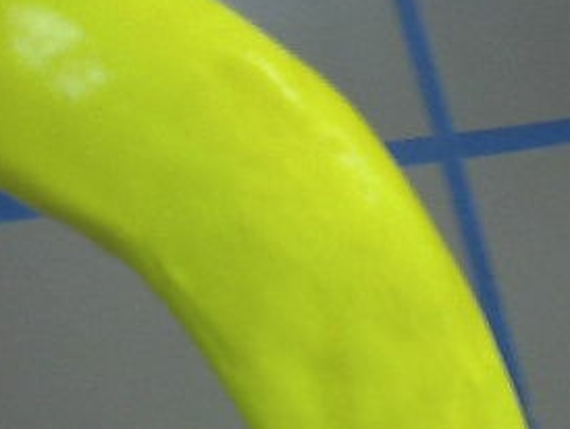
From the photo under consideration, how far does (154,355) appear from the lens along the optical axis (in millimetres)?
310

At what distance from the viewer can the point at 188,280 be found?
12.2 cm

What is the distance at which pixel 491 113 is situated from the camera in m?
0.378

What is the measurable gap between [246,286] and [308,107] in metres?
0.023

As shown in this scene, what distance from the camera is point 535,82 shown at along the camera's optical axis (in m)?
0.390

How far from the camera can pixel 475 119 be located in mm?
375

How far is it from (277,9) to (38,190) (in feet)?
0.784

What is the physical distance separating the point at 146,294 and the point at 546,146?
0.568 ft

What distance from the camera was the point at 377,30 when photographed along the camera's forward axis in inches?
14.47

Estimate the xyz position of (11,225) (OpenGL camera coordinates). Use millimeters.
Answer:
(-83, -4, -304)

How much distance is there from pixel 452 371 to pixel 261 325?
0.024 m

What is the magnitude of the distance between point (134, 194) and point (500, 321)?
0.262 m

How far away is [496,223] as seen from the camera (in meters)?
0.368

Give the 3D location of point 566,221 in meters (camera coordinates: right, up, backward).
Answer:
(0.112, -0.003, -0.380)

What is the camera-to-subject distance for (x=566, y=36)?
0.401m

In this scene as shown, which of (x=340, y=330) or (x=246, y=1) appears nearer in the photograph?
(x=340, y=330)

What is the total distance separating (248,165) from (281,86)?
0.011 metres

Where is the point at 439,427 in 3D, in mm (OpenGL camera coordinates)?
(19, -26, -116)

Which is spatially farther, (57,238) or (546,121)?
(546,121)

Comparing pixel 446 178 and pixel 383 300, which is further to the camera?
pixel 446 178

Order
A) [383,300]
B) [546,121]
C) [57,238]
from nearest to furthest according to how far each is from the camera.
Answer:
[383,300] < [57,238] < [546,121]

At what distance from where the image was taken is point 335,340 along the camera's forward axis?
0.117 m

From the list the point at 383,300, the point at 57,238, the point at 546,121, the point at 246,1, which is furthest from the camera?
the point at 546,121
